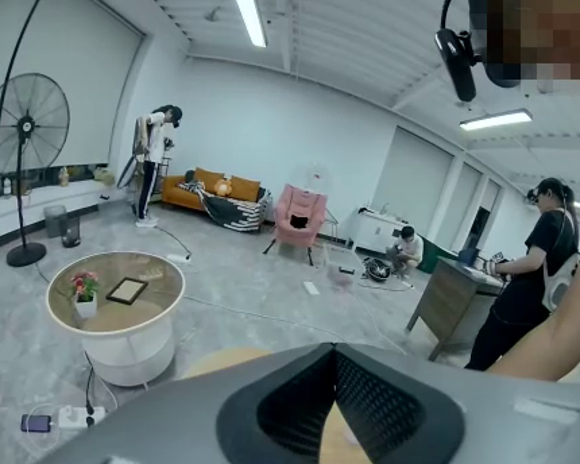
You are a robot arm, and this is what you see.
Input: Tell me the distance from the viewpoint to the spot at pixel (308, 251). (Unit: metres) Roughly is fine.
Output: Approximately 2.80 metres
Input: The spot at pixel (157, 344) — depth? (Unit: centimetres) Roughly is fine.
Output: Approximately 78 centimetres
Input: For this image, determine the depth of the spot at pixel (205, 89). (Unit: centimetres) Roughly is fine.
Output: Approximately 338 centimetres
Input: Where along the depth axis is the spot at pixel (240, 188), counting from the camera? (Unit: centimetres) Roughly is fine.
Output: Approximately 360 centimetres
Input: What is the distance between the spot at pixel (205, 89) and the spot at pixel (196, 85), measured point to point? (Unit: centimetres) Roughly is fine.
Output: Approximately 22 centimetres
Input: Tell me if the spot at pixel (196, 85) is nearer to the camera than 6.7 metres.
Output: Yes
